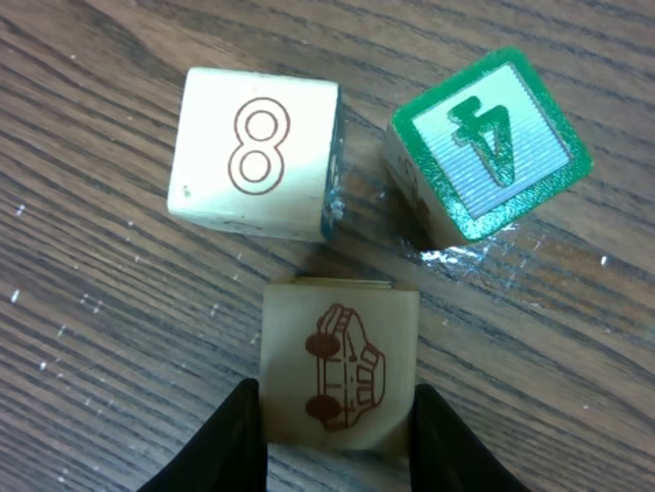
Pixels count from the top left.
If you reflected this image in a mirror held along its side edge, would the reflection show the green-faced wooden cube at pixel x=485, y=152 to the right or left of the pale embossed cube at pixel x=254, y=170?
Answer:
left
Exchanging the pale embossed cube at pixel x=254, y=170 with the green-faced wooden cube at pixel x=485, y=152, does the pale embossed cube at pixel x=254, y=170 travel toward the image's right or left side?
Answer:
right
